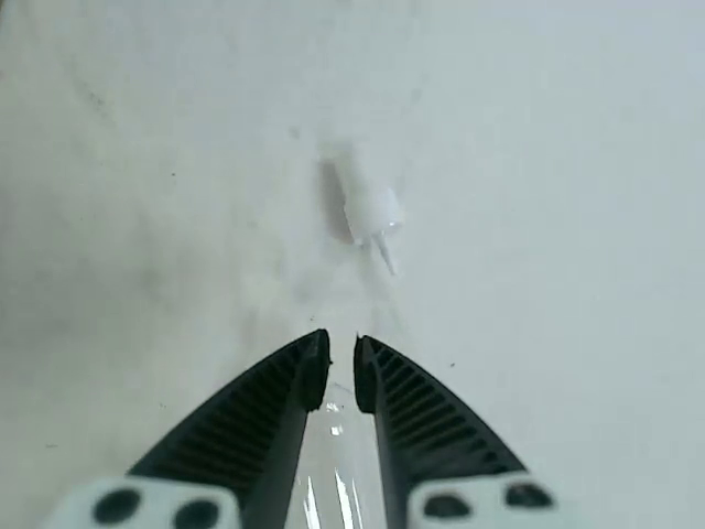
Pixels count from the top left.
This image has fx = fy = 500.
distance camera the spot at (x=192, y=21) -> Somewhere near 20.8 centimeters.
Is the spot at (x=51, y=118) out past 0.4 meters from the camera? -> no
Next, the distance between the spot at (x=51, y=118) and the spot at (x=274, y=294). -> Roughly 10.7 centimeters in a straight line.
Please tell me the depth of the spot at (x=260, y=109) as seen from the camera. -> 20.9 centimeters.
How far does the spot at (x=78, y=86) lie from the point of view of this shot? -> The spot at (x=78, y=86) sits about 19.3 centimeters away.
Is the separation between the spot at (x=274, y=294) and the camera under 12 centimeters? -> no
